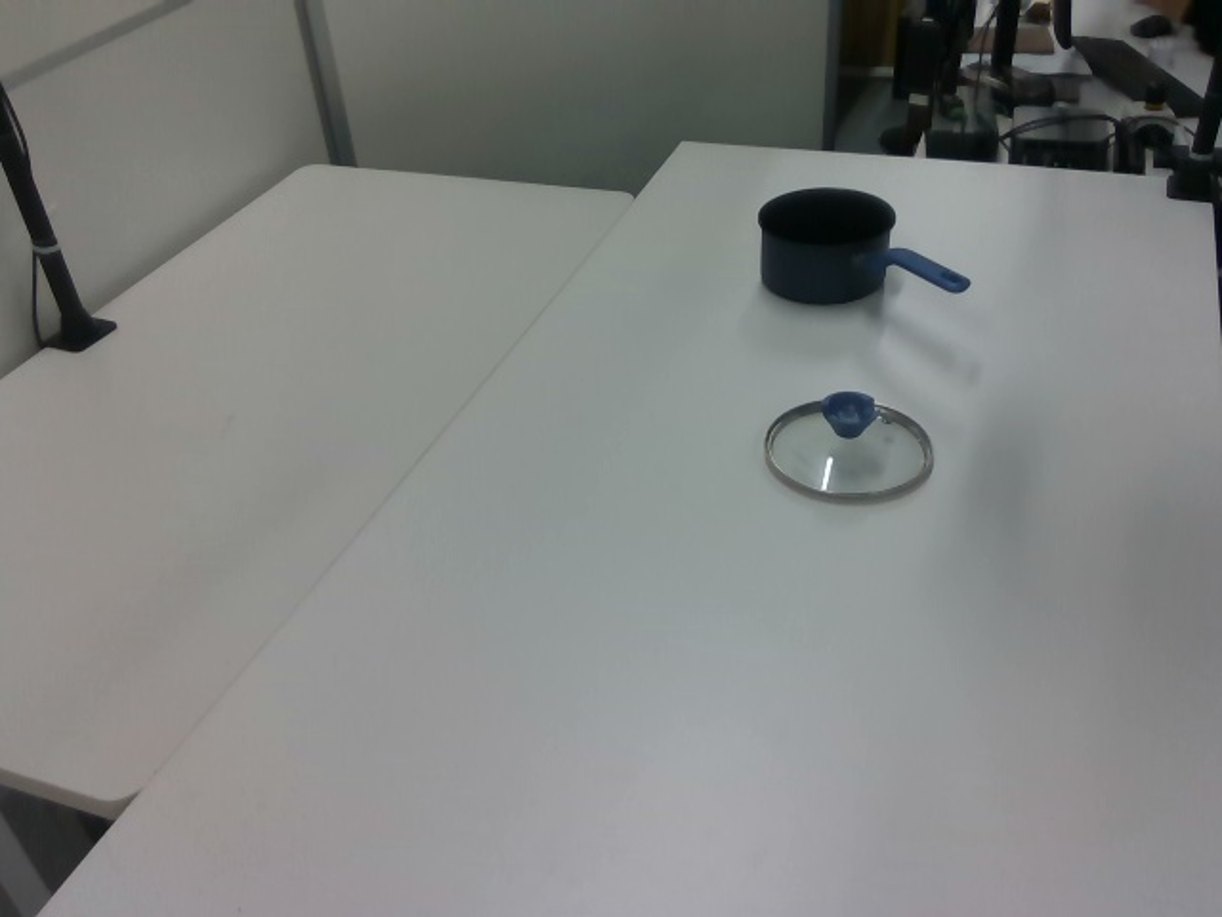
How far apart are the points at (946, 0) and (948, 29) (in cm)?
2.7
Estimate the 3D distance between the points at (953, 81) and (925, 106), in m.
0.101
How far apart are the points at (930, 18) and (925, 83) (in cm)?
5.6
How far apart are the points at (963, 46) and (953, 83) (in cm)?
3.7
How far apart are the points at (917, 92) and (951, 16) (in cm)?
7.2
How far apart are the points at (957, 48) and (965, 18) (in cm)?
5.1
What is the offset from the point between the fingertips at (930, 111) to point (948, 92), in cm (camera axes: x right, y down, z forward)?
2.4, -2.6, 2.6
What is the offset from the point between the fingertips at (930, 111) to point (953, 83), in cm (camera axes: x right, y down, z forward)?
2.7, -3.3, 1.9
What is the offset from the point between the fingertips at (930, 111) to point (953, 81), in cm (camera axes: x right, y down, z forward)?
2.7, -3.5, 1.7
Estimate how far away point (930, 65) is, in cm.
100.5
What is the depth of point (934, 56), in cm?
100.0
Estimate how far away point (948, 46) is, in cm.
102.8
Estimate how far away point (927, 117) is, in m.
1.056
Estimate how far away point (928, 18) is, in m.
1.017
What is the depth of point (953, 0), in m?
1.001
